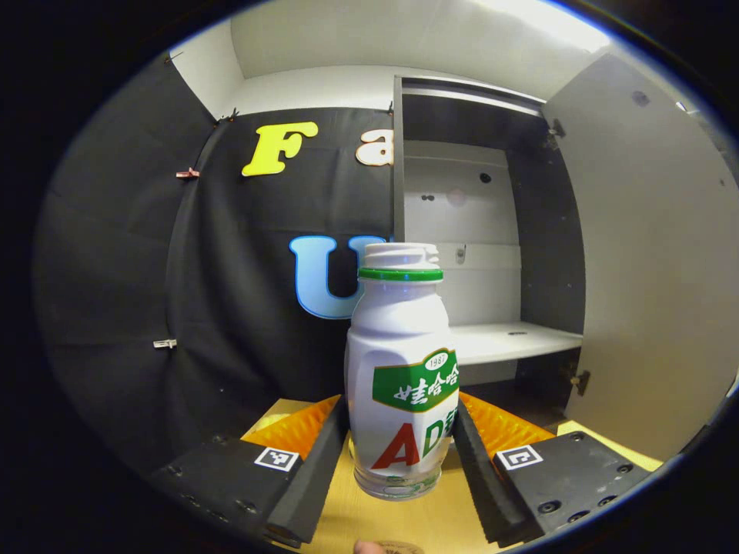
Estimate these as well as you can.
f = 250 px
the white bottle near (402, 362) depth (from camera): 85 mm
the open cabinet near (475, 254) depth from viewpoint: 619 mm
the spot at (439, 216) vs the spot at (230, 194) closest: the spot at (439, 216)
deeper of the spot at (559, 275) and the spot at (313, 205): the spot at (313, 205)
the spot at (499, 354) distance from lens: 320 mm
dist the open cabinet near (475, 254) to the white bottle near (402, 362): 610 mm
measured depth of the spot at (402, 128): 339 mm
